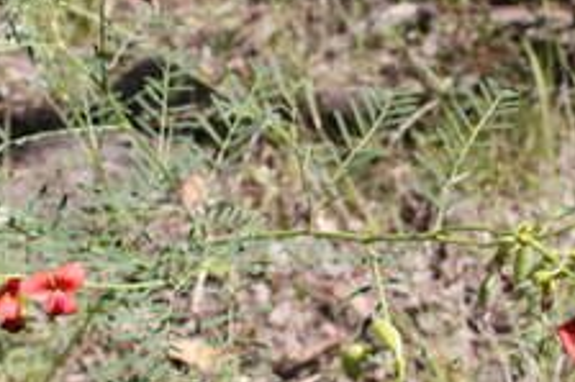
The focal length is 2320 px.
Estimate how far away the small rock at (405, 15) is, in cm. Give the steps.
Edge pixels: (370, 19), (433, 15)
Real size ≈ 3.3 cm
Size in pixels = √((433 − 370)² + (19 − 15)²) = 63 px
Depth = focal length × real size / size in pixels = 2320 × 3.3 / 63 = 121.5 cm
